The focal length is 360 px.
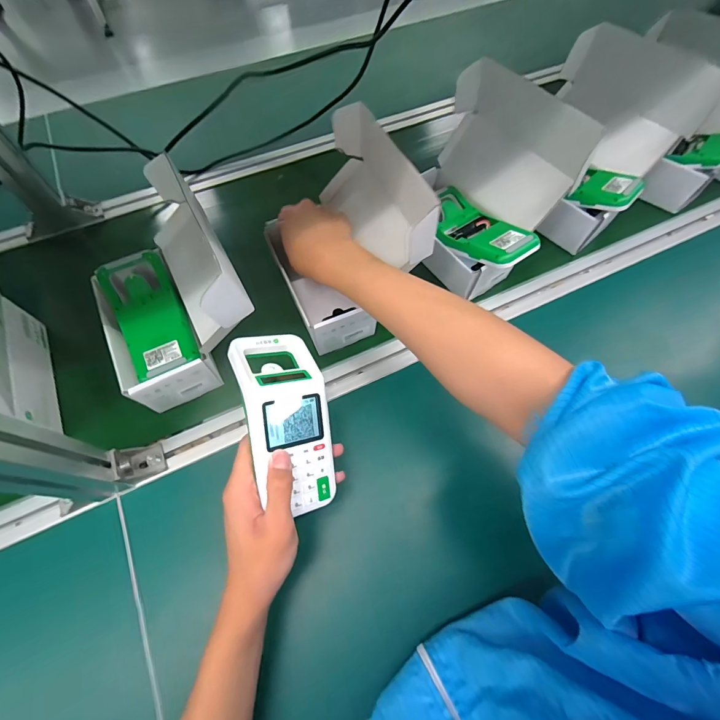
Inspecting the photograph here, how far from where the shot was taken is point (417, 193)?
366mm

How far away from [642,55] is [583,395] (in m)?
0.561

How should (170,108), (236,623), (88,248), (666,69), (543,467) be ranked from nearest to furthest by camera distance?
(543,467) < (236,623) < (666,69) < (170,108) < (88,248)

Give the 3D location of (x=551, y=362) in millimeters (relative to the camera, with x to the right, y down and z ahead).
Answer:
(153, 2, 290)

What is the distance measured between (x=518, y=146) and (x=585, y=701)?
0.556 metres

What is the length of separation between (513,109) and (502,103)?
1.7 cm

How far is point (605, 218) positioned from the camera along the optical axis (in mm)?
515

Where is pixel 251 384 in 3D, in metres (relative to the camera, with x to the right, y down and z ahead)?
(-0.095, 0.022, 0.319)

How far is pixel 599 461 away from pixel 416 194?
0.286m

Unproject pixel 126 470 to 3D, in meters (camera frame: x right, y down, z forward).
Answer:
(-0.264, 0.126, 0.412)

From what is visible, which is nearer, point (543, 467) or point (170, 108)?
point (543, 467)

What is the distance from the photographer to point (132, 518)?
0.671 meters

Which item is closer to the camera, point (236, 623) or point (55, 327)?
point (236, 623)

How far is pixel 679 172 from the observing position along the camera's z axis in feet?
1.880

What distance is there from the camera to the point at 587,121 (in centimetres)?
38.6

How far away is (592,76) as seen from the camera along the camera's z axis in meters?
0.546

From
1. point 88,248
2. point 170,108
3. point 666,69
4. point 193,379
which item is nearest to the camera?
point 193,379

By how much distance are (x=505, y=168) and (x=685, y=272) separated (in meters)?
0.405

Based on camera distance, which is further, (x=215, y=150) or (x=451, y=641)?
(x=215, y=150)

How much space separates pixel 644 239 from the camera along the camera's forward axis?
621 mm

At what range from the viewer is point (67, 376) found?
2.125 feet

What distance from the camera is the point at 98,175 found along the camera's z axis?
0.752 metres

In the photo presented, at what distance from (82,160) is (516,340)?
2.902ft
